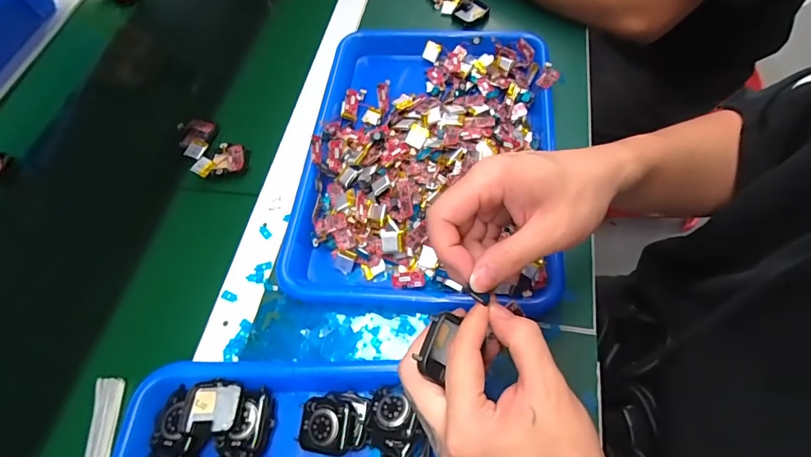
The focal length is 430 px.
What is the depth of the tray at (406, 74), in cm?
44.5
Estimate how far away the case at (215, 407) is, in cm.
33.0
